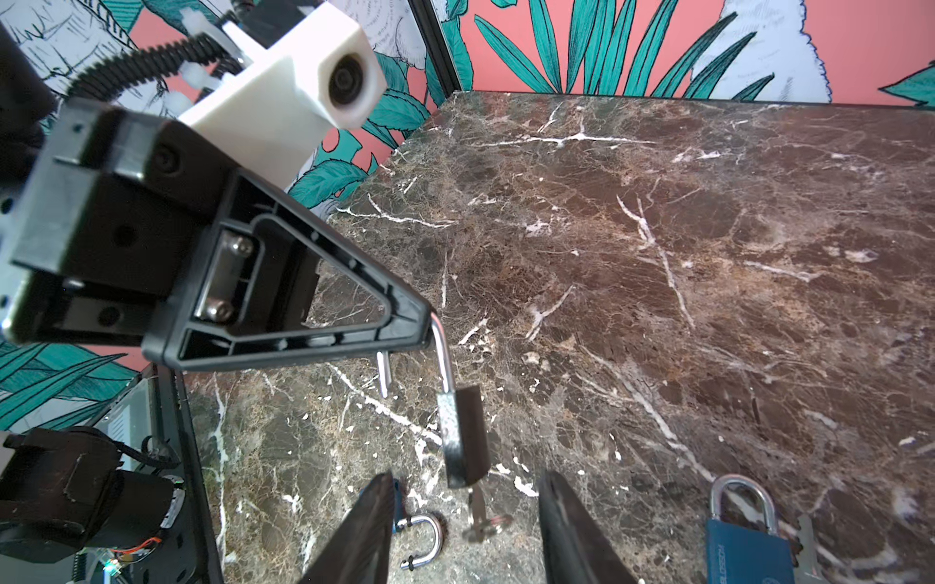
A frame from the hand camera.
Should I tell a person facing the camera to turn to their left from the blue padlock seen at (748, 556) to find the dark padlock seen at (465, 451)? no
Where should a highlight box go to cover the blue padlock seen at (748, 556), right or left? right
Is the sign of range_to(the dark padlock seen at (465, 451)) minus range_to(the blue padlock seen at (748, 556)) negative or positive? negative
